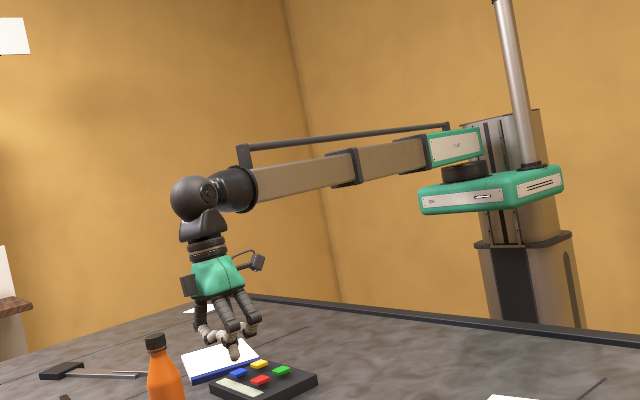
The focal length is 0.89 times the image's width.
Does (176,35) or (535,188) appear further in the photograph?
(176,35)

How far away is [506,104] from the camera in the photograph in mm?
2740

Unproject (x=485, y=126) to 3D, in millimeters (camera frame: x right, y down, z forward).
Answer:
(537, -239, 1851)

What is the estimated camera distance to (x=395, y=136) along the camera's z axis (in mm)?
3350

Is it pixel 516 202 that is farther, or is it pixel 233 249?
pixel 233 249

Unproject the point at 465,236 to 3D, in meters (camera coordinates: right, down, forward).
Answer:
(0.786, 0.197, 3.081)

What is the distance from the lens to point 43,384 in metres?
1.385

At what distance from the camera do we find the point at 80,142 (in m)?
3.059

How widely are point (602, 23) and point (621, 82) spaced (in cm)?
25.4

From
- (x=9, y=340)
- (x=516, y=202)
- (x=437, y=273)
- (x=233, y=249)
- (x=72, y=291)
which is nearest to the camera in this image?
(x=516, y=202)

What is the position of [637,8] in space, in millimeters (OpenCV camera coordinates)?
(1235, -745, 2217)

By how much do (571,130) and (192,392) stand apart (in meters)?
2.061

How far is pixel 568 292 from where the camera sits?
1.805 meters

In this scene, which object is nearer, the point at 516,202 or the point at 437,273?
the point at 516,202

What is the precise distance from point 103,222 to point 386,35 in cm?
189.2

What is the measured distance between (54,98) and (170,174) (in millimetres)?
735

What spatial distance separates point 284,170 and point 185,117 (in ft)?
8.403

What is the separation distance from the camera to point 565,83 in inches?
98.23

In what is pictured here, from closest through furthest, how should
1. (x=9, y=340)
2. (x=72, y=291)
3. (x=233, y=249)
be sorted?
(x=9, y=340), (x=72, y=291), (x=233, y=249)

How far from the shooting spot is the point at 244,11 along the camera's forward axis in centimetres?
374.3

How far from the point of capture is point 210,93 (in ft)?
11.640

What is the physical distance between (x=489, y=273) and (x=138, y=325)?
117.9 cm

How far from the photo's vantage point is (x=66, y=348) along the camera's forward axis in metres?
1.726
